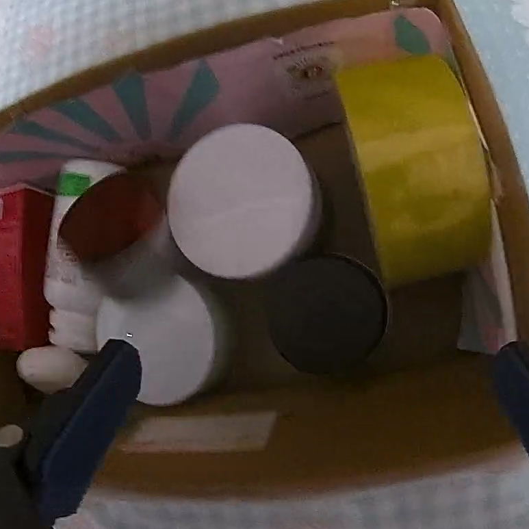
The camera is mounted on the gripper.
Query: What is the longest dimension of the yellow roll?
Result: 0.077 meters
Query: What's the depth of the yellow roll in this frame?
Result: 0.125 meters
